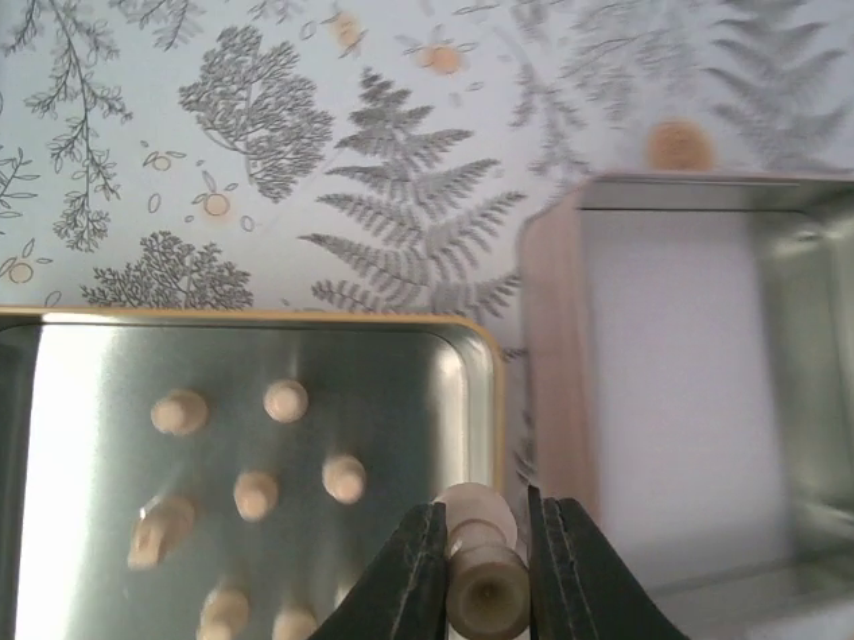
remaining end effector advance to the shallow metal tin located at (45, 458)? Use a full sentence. To be level with the shallow metal tin located at (45, 458), the gripper must still advance 8.9 cm.
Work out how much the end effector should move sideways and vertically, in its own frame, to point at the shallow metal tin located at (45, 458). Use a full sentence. It's 16.2 cm to the left and 5.8 cm down in the gripper's frame.
